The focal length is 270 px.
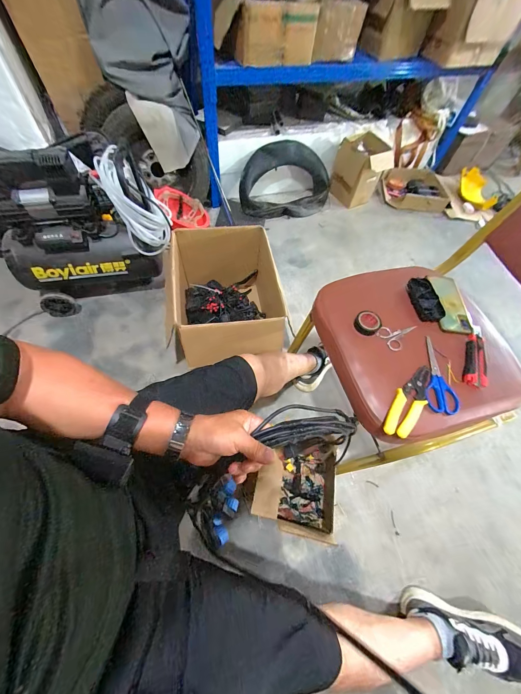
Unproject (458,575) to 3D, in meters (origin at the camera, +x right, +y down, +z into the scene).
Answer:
(0.542, 0.626, 0.736)

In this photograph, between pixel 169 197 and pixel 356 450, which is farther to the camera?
pixel 169 197

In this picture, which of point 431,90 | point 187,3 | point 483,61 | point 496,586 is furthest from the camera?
point 431,90

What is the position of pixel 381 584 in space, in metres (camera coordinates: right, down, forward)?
(0.320, 0.631, 0.713)

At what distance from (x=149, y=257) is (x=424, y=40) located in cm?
166.7

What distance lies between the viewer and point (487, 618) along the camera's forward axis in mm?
593

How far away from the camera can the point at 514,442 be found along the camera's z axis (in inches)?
36.43

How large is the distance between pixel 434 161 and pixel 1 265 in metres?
2.241

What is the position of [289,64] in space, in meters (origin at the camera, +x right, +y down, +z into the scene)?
(0.112, -1.101, 1.047)

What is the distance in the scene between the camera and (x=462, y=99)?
4.578 feet

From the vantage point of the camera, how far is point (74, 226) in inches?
32.12

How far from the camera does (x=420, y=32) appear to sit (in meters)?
1.200

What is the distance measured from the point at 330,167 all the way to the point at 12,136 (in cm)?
139.0

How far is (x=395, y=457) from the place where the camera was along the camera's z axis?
574 millimetres

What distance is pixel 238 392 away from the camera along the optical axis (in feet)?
1.881

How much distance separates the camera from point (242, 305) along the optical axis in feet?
3.222

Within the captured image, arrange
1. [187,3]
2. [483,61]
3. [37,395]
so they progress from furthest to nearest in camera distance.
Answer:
[483,61] > [187,3] > [37,395]

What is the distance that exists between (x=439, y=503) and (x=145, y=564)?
2.857 ft

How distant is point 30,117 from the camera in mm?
927

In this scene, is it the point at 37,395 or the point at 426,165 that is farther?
the point at 426,165

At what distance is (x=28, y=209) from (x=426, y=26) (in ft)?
5.911

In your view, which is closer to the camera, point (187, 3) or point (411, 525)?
point (411, 525)

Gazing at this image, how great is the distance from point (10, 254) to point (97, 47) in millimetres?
799
